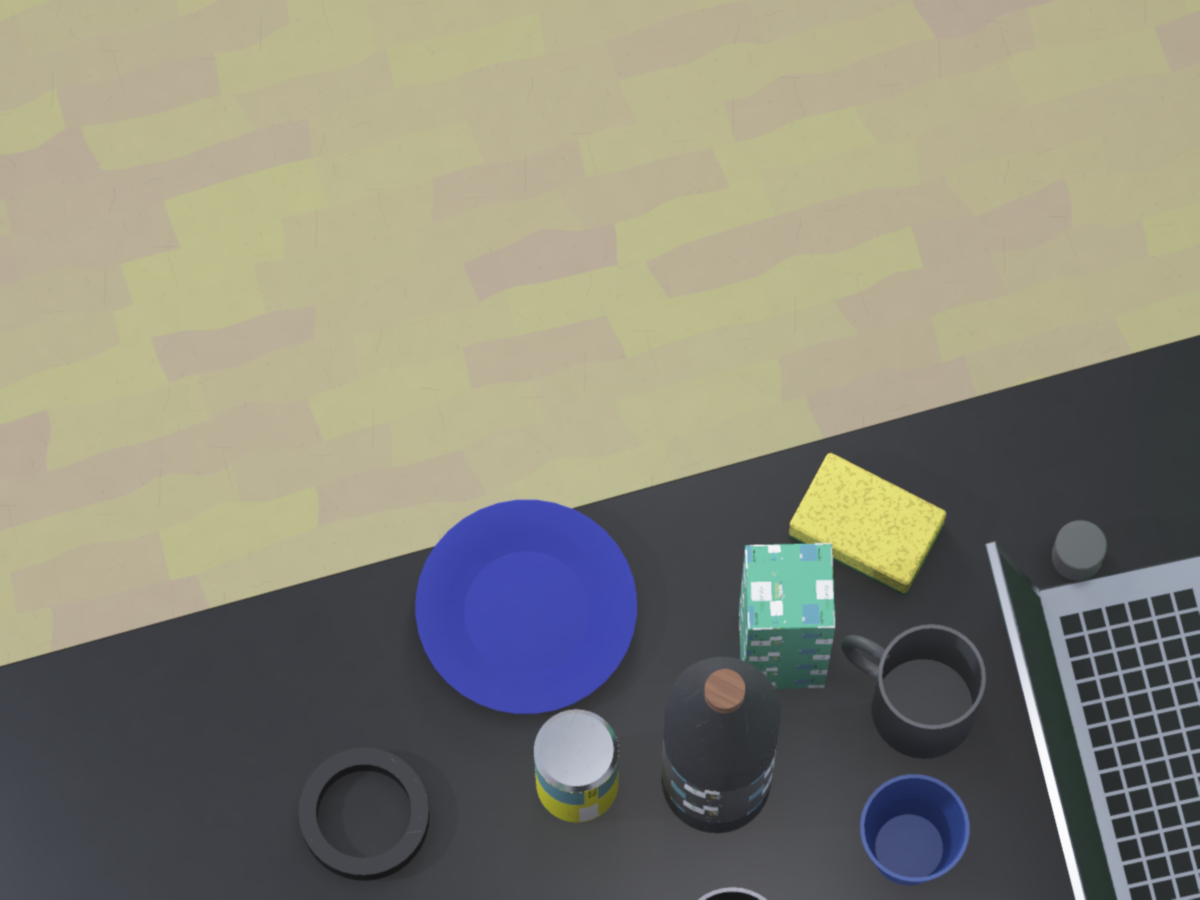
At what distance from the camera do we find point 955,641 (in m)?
3.723

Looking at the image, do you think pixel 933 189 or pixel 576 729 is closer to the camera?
pixel 576 729

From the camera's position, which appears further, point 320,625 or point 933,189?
point 933,189

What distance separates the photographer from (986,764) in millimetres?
3783

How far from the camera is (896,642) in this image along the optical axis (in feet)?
12.152

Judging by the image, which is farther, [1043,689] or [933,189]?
[933,189]

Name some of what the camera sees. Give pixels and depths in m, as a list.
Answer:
- plate (526,606): 3.817 m
- box (788,612): 3.614 m

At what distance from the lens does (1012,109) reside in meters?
4.914

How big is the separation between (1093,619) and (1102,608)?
12 mm

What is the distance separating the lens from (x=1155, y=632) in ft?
12.467

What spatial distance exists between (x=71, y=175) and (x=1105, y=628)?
1.517m

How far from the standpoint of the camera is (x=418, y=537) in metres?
4.785

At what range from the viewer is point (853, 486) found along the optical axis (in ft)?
12.506

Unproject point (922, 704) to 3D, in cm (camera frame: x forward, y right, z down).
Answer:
(379.3, 26.0, 20.5)

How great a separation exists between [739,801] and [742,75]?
4.680 feet

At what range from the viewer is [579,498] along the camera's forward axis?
4.796 m

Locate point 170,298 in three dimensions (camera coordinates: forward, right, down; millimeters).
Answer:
(4858, -443, -156)

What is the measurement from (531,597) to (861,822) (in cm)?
33.9
